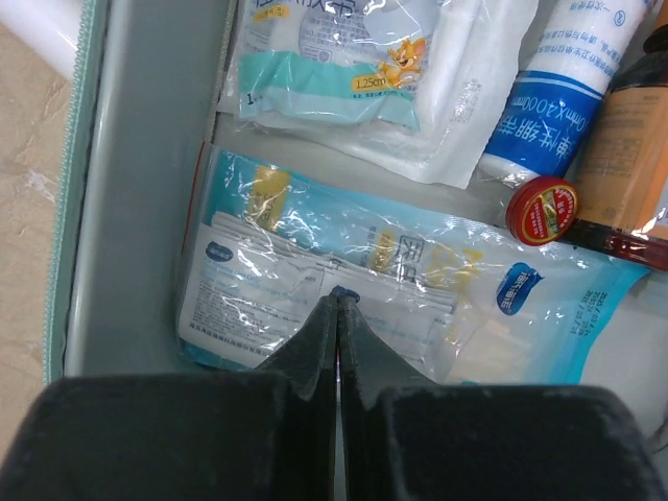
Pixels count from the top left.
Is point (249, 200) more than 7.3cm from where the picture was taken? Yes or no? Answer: yes
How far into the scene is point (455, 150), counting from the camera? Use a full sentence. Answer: Along the camera's viewing axis, point (455, 150) is 15.8cm out.
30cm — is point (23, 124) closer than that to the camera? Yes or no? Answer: yes
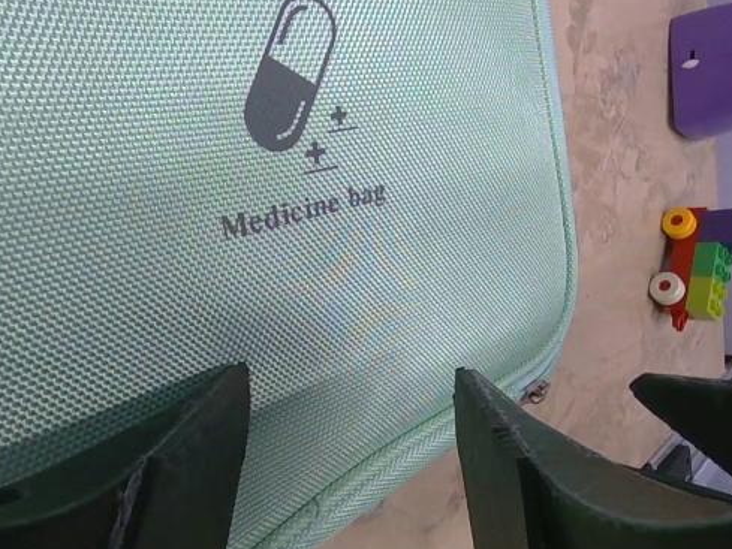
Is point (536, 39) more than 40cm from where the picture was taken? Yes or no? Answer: no
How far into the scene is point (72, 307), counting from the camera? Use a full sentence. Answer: Along the camera's viewing axis, point (72, 307) is 11.4cm out.
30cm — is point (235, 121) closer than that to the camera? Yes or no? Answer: yes
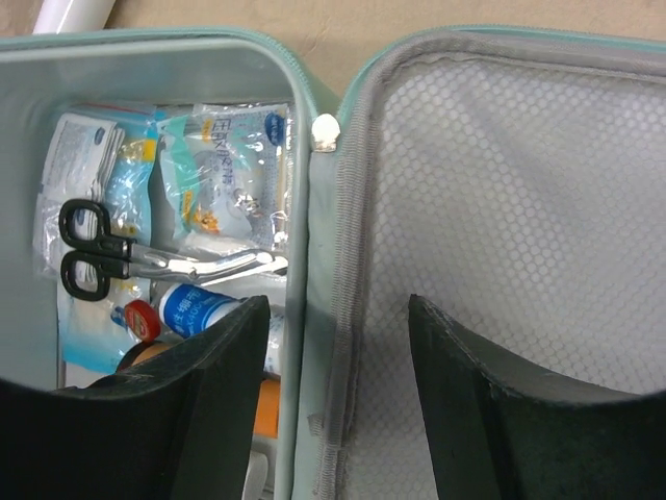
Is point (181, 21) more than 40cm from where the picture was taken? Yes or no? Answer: no
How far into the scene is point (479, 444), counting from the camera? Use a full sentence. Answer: Along the camera's viewing axis, point (479, 444) is 7.5cm out.
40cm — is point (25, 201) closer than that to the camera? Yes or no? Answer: yes
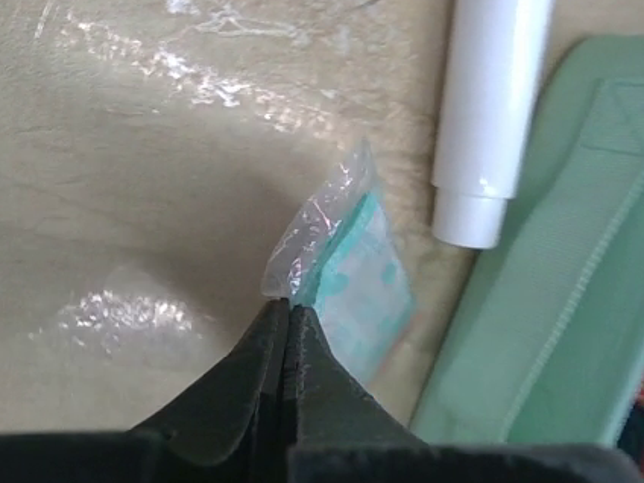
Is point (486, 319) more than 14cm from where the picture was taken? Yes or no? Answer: yes
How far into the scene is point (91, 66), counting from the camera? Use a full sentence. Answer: Along the camera's viewing axis, point (91, 66) is 16.6cm out.
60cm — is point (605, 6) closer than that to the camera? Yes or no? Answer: yes
